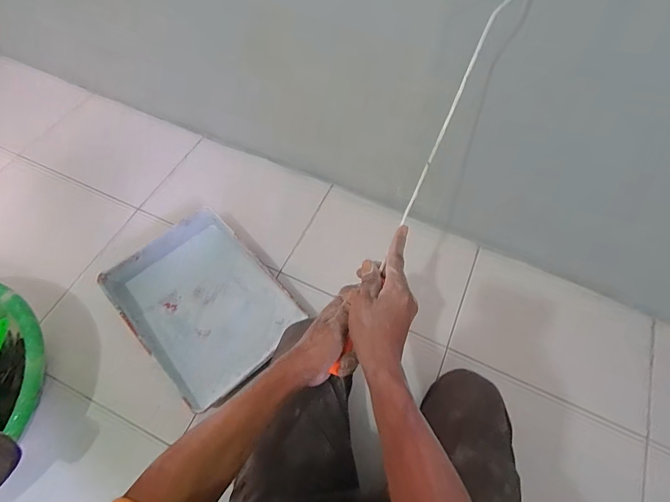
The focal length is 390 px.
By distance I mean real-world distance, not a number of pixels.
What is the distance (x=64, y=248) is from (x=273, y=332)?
649mm

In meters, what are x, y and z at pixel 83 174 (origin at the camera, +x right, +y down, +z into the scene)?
(-0.761, -0.231, 1.156)

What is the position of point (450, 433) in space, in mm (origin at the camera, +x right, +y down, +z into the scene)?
(177, 282, 598)

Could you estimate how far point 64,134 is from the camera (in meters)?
1.133

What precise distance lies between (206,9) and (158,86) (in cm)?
27.6

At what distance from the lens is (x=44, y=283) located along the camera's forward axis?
3.064 feet

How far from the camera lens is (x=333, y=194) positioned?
1018 millimetres

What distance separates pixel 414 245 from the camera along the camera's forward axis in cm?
96.2

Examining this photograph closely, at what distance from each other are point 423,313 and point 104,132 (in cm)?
108.0

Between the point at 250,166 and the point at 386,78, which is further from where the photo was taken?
the point at 250,166

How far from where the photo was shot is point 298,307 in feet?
2.589

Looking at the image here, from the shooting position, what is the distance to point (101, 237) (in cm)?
104.5

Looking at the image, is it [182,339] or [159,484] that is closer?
[159,484]

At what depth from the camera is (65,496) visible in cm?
67.5

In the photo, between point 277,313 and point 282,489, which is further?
point 277,313

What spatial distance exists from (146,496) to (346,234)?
710 millimetres

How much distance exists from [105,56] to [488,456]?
1.331 metres

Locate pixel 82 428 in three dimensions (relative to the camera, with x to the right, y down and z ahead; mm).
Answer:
(-474, 334, 716)

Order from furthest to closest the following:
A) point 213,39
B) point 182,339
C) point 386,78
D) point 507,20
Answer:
point 213,39 → point 386,78 → point 182,339 → point 507,20

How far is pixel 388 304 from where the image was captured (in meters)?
0.442

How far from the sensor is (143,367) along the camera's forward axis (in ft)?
2.478

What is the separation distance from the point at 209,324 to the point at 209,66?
35.62 inches

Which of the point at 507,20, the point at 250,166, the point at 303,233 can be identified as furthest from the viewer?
the point at 250,166
